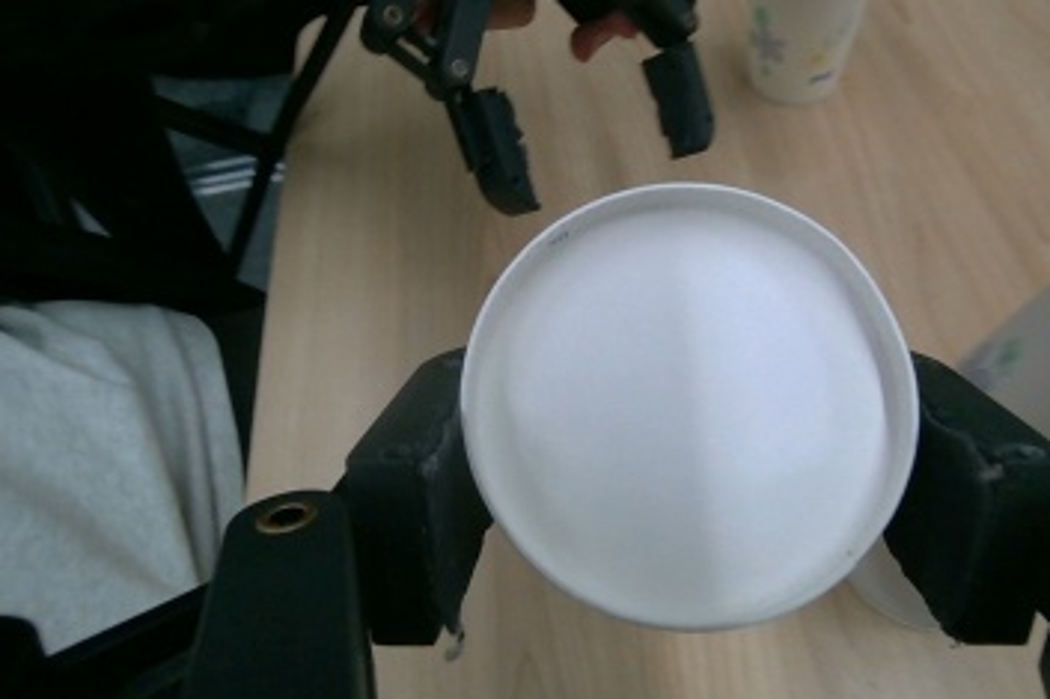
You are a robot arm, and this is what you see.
distance from camera to the paper cup at (x=691, y=397): 8 cm
the paper cup at (x=691, y=397) width across: 5 cm
